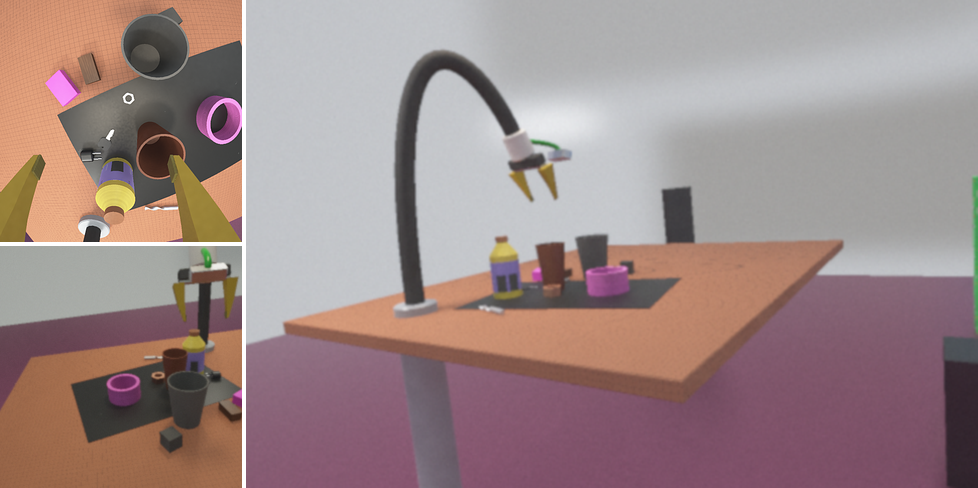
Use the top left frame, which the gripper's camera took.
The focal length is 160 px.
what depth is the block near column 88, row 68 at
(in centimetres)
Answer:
27.6
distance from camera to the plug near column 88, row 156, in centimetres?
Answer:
31.7
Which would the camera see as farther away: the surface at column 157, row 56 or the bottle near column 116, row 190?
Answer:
surface at column 157, row 56
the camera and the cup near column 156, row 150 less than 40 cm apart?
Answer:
yes
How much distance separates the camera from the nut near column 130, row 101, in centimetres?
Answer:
29.9
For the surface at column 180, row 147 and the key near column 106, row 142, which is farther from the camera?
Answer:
key near column 106, row 142
